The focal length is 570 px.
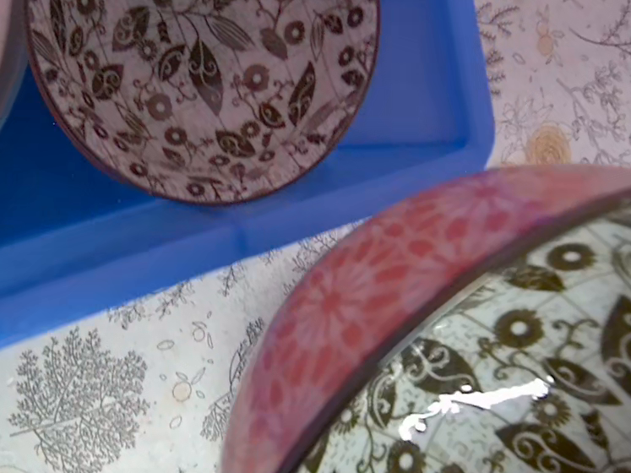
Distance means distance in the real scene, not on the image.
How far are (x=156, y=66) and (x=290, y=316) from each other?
15.7 cm

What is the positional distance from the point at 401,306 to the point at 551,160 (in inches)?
13.31

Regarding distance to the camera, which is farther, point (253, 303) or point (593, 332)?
point (253, 303)

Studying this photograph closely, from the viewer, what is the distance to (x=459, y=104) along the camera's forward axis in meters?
0.213

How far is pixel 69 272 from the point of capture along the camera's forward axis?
0.491 ft

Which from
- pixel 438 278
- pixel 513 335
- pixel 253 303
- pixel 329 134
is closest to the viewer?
pixel 438 278

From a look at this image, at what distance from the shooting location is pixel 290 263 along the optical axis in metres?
0.293

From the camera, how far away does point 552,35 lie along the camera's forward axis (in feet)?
1.227

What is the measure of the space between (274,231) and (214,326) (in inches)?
4.47

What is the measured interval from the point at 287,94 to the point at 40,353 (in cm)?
14.7

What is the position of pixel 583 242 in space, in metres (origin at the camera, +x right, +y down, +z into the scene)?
(0.054, 0.001, 0.127)

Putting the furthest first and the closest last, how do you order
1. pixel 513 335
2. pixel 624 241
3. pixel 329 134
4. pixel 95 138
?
pixel 329 134 → pixel 95 138 → pixel 513 335 → pixel 624 241

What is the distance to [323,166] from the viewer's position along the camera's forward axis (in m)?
0.221

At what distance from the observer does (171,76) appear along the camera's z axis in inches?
8.63

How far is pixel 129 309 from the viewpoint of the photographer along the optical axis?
0.829ft

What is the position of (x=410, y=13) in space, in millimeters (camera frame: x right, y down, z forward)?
(35, -80, 218)

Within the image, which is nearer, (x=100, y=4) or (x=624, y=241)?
(x=624, y=241)

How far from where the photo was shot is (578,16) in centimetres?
38.4

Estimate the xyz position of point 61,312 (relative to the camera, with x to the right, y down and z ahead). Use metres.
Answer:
(-0.069, 0.019, 0.146)

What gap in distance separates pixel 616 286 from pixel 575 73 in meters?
0.296

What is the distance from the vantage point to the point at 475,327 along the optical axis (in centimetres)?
14.6

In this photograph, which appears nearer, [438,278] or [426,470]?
[438,278]

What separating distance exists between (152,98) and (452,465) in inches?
6.12
